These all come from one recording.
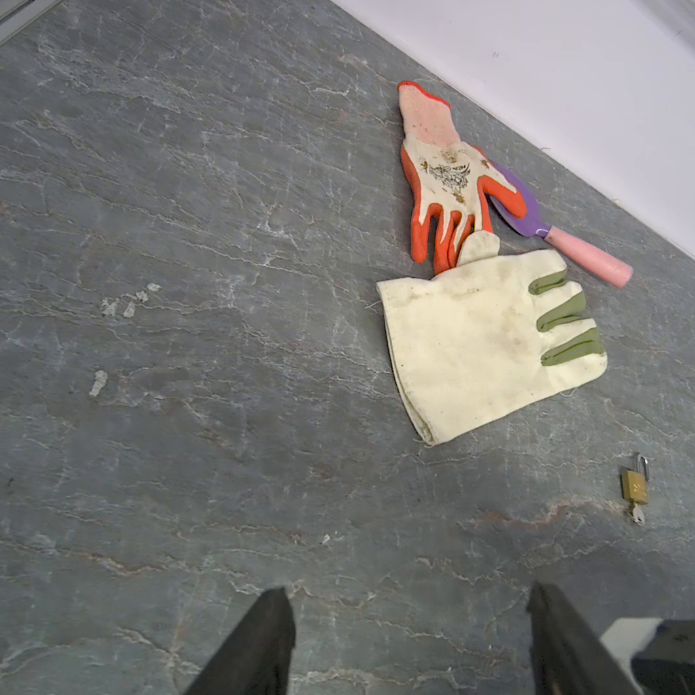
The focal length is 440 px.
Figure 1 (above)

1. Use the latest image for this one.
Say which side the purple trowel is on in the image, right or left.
Right.
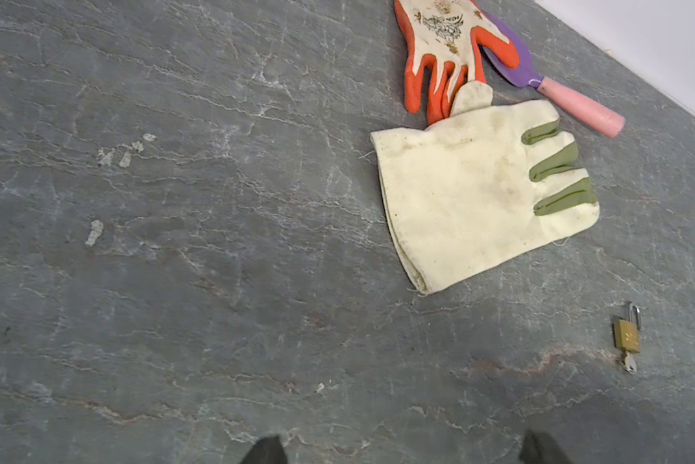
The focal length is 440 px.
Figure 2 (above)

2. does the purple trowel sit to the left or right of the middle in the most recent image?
Right.
